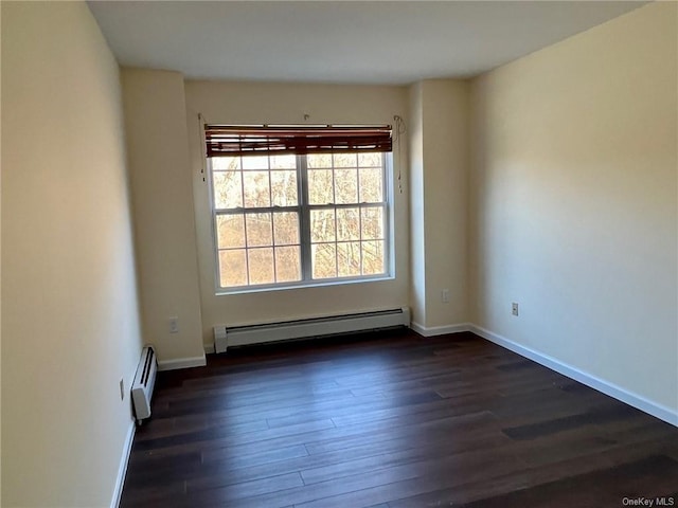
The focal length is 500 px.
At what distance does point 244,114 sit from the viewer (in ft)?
13.7

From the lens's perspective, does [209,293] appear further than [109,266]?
Yes

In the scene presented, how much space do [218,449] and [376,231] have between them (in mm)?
2656

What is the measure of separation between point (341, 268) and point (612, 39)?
2.75 meters

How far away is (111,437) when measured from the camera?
2.26m

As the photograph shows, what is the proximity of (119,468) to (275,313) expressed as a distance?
2.21 m

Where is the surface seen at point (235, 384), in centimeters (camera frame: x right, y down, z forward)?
(-74, 94, 358)

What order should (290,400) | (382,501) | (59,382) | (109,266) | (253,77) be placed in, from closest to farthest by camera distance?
(59,382) → (382,501) → (109,266) → (290,400) → (253,77)

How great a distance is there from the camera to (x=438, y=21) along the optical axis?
2.81 m

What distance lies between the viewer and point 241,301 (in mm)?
4355

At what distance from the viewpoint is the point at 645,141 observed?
2.79 metres

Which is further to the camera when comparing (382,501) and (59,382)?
(382,501)

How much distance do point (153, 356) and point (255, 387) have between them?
87 cm

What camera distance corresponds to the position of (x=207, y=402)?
3.28 metres

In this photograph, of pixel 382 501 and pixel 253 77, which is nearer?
pixel 382 501

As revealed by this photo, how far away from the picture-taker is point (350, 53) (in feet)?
11.1

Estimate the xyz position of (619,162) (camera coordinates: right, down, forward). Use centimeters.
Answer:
(168, -55, 297)

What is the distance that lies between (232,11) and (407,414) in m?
2.46

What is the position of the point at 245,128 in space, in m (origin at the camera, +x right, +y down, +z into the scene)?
(-0.79, -1.06, 4.19)

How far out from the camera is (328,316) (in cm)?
460

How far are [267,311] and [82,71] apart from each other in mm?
2632

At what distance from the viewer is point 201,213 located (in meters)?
4.15

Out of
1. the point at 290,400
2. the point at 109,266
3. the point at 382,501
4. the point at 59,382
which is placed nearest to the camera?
the point at 59,382
